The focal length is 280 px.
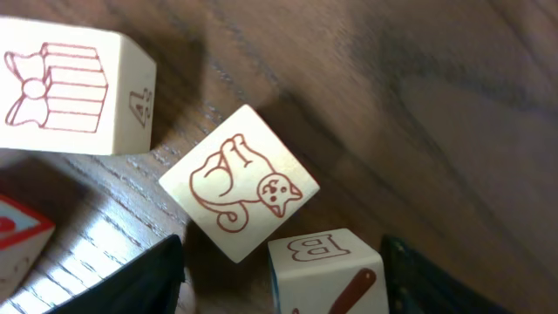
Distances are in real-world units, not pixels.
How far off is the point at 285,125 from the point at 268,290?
6.2cm

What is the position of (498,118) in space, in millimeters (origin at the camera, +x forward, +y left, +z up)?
(114, -90, 15)

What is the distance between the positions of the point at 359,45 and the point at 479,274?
4.15 inches

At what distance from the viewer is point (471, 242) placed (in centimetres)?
11.5

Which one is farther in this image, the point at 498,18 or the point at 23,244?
the point at 498,18

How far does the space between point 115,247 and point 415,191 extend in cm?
11.3

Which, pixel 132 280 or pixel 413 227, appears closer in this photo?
pixel 132 280

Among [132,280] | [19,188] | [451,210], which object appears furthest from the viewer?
[451,210]

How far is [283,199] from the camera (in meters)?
0.075

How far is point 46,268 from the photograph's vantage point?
9.5cm

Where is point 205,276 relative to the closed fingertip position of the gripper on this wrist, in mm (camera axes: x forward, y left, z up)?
(7, 25, -9)

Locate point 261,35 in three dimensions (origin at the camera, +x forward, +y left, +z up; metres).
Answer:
(0.101, 0.005, 0.043)

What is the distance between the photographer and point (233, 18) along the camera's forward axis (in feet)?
0.325

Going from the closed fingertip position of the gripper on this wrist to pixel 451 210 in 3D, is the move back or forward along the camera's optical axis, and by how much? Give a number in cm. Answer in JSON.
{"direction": "forward", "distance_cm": 1.9}

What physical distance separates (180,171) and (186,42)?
0.051 meters

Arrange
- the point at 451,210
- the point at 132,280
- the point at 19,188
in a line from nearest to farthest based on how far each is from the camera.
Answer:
1. the point at 132,280
2. the point at 19,188
3. the point at 451,210

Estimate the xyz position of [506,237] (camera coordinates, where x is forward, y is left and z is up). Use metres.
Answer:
(0.117, -0.096, -0.034)

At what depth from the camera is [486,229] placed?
0.116m

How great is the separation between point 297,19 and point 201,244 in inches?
3.46

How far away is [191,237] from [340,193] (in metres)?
0.057

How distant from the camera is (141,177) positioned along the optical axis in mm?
98

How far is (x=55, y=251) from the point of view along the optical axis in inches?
3.75

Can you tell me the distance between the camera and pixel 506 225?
4.59 inches

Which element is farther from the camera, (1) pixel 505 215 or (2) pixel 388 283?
(1) pixel 505 215

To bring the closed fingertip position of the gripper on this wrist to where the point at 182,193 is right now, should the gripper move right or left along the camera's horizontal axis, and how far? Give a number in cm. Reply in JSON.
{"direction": "left", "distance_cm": 2.3}

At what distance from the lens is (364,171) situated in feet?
0.354

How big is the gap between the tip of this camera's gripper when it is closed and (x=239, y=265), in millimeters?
17
